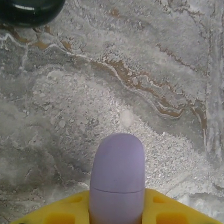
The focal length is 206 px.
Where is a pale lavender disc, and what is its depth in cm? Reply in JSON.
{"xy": [117, 163], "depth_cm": 6.7}
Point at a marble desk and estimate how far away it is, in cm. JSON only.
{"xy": [193, 78], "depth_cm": 20.0}
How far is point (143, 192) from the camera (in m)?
0.070
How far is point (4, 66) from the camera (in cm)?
10.5
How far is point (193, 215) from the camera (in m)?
0.065
